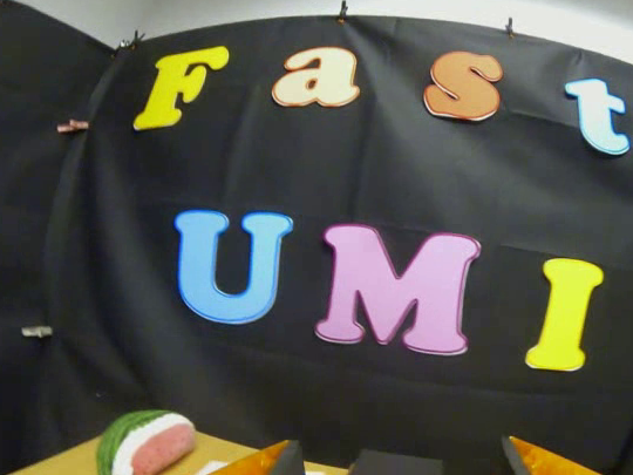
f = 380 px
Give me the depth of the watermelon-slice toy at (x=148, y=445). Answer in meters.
The watermelon-slice toy at (x=148, y=445) sits about 0.618 m away.

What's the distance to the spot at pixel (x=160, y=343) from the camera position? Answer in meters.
1.039 m from the camera.

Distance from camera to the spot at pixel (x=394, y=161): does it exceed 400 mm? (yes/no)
Yes

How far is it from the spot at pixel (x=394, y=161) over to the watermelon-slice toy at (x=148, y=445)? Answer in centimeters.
90.9 cm

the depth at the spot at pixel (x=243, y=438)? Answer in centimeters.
Estimated at 93.9 cm.

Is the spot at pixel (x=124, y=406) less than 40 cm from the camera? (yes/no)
No

